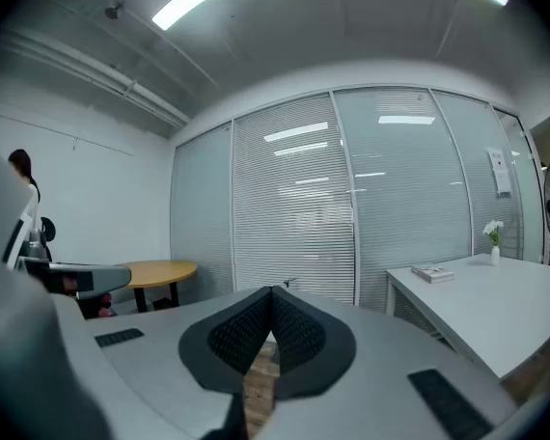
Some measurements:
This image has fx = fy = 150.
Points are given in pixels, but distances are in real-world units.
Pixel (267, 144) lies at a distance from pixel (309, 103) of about 553 millimeters.
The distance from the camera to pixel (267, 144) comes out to 1228 millimeters.
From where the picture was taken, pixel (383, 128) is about 893 millimeters away.
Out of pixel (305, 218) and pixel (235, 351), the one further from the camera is pixel (305, 218).
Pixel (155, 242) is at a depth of 1539 millimeters.
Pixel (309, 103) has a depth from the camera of 1113 millimeters.
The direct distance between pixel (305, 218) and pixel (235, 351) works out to 1057 millimeters.
